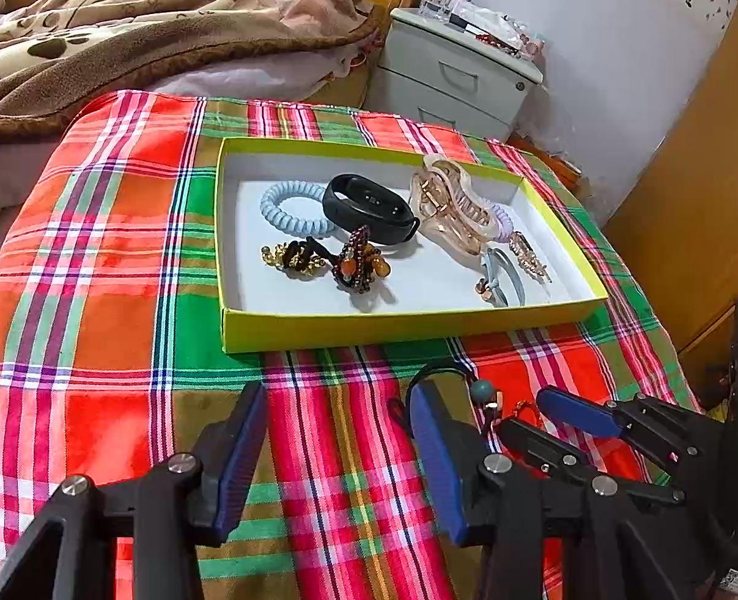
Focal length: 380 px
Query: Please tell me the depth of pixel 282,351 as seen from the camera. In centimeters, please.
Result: 18.3 centimeters.
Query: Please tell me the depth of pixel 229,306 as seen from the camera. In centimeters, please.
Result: 18.5 centimeters.
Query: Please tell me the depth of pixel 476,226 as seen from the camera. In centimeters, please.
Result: 24.7 centimeters.
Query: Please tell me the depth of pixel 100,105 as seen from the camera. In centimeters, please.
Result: 25.7 centimeters.
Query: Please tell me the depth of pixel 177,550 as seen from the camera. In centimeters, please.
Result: 4.9 centimeters.
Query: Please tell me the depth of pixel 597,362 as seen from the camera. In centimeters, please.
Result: 25.8 centimeters.
